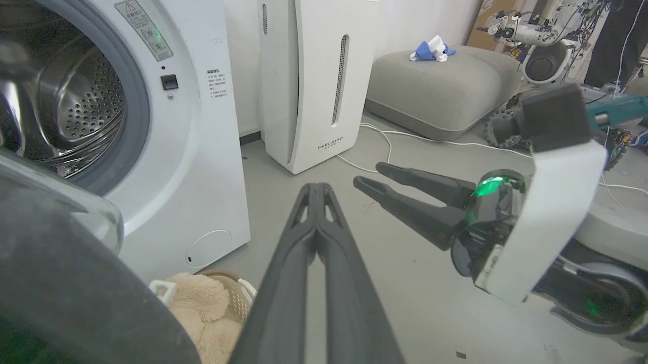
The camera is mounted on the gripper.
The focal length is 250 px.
1. please estimate depth for the spot at (504,319)
Report lengths in centimetres. Just the number.
61.0
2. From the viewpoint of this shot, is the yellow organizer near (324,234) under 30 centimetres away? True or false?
Not visible.
3. Find a grey floor and give the pixel.
(430,303)
4. Out of the spot at (295,129) and the spot at (402,151), which one is the farther away?
spot at (402,151)
